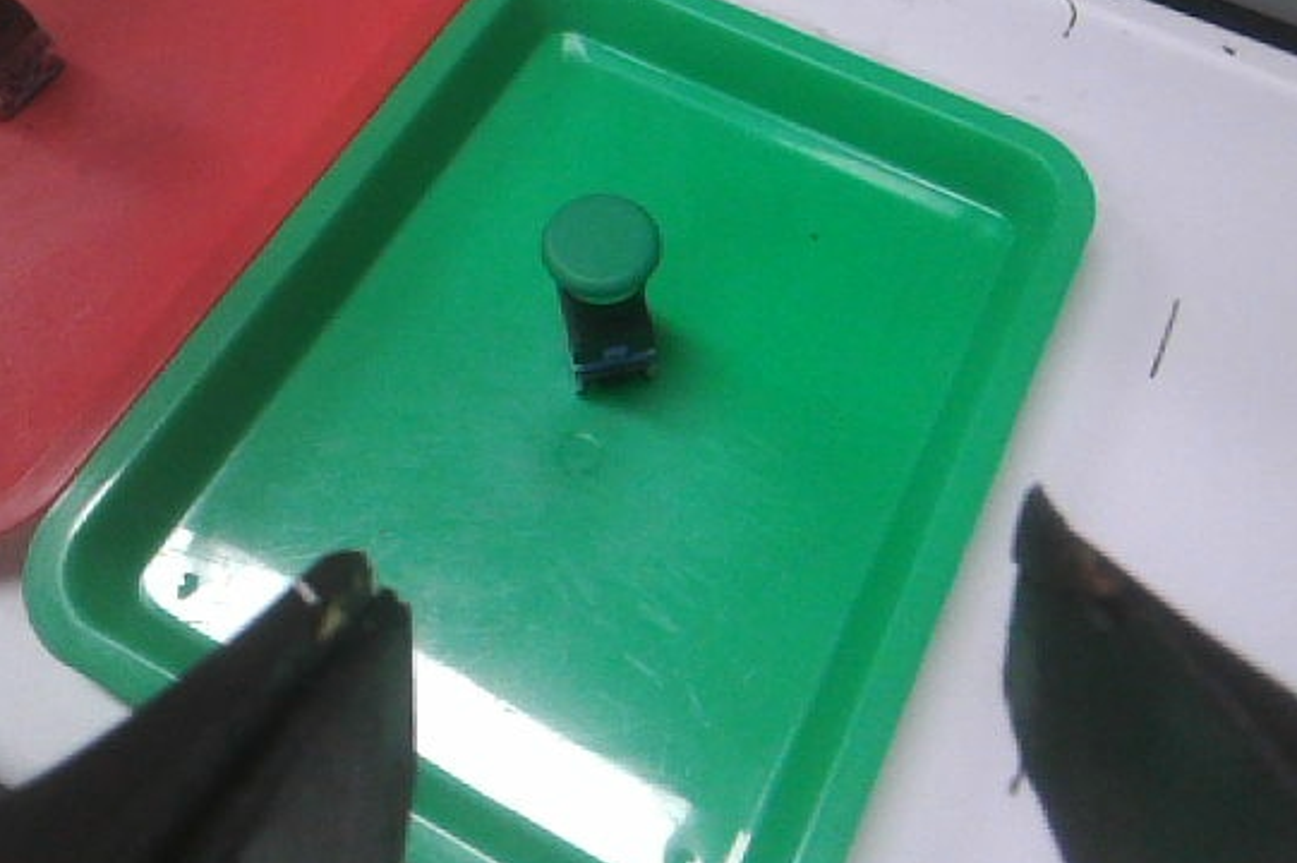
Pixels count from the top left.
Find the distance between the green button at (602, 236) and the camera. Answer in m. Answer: 0.371 m.
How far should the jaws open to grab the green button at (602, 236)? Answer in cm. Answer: 3.7 cm.
